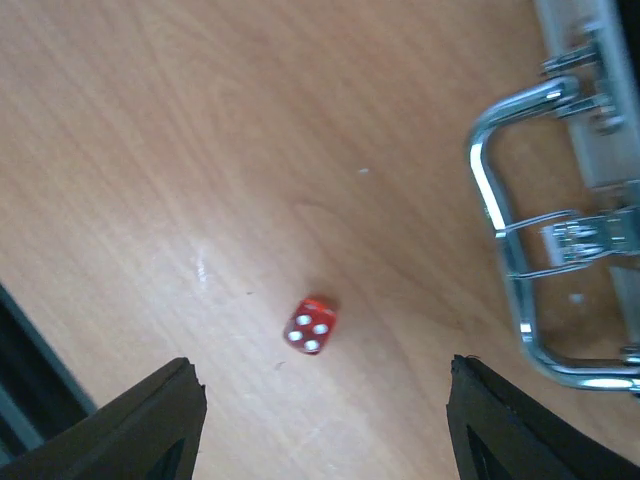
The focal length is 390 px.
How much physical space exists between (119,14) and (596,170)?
19.4 cm

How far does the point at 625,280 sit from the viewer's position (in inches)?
5.40

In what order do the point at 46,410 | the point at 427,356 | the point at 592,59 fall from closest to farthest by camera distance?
the point at 592,59
the point at 427,356
the point at 46,410

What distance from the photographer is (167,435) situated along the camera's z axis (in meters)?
0.073

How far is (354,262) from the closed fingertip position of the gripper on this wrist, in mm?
67

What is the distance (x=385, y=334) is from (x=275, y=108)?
0.101 metres

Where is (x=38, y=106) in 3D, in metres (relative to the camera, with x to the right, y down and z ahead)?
(-0.122, -0.057, 0.168)

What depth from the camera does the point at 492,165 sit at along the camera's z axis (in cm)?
14.9

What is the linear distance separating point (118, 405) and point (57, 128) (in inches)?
5.93

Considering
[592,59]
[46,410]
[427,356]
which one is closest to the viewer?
[592,59]

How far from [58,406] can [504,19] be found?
248 mm

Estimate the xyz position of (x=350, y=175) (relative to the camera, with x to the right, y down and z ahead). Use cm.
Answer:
(1.2, -2.5, 15.5)

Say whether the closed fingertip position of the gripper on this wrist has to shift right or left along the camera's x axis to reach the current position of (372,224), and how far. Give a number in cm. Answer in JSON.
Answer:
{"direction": "right", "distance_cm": 1.9}

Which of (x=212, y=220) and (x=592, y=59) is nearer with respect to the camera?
(x=592, y=59)

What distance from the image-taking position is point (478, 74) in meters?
0.148

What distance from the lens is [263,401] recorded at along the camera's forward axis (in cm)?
16.3

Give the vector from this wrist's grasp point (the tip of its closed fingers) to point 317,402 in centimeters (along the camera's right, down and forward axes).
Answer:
(-0.2, 3.3, 6.6)

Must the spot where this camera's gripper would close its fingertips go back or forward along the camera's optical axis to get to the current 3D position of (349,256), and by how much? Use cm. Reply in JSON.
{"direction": "forward", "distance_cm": 6.1}

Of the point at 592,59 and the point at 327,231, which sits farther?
the point at 327,231

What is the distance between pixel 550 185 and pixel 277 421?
0.144m

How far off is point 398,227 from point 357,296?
32 mm

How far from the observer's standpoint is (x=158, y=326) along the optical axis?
0.547 feet

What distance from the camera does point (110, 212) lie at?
16.6cm

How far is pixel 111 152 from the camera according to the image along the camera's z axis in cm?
16.5

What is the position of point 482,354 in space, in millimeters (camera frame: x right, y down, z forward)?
(64, 45, 153)

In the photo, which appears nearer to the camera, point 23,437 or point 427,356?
point 427,356

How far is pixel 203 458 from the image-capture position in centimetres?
16.7
